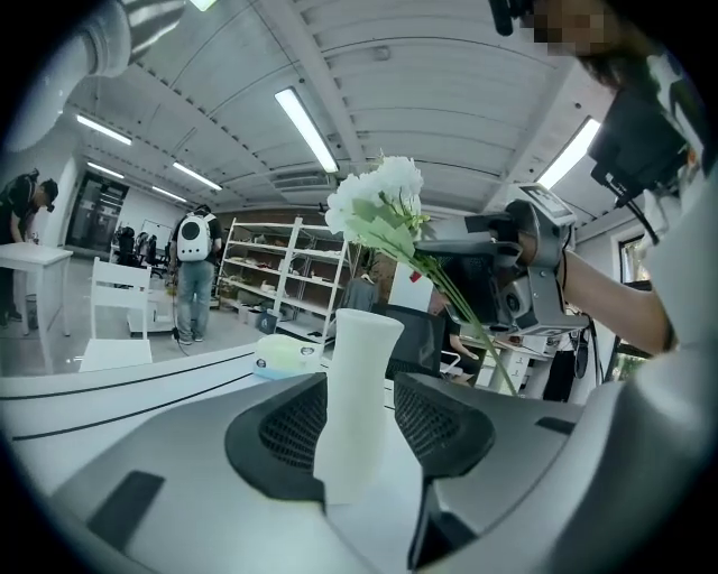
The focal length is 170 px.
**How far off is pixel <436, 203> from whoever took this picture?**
~8.9 ft.

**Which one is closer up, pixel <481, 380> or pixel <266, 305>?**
Pixel <481, 380>.

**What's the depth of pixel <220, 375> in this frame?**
~0.8 ft.

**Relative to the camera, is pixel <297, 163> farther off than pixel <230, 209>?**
No.

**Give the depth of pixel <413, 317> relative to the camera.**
~3.3 ft.

